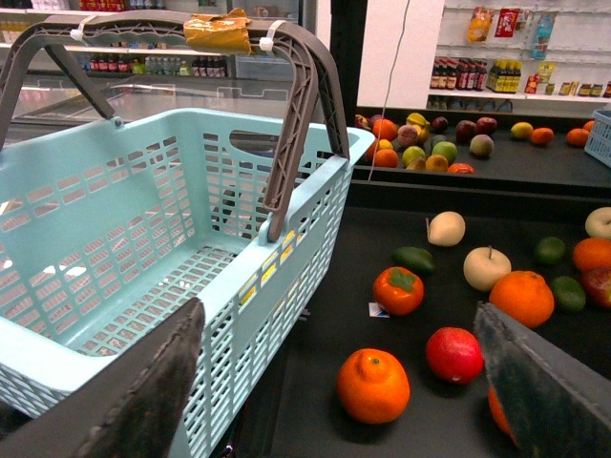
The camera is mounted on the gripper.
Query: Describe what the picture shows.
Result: A pale blue plastic shopping basket with brown handles sits beside a dark display of scattered fruit, with stocked store shelves in the background.
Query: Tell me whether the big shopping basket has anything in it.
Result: It's empty
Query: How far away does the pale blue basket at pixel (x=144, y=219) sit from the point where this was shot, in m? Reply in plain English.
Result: 0.473 metres, roughly.
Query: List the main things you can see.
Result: Shopping baskets, assorted fruit, bottles, snack packets, shelves, gripper fingers
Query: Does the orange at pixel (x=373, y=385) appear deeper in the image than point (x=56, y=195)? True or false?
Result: true
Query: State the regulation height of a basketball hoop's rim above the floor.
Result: 10 feet (about 3.05 m)
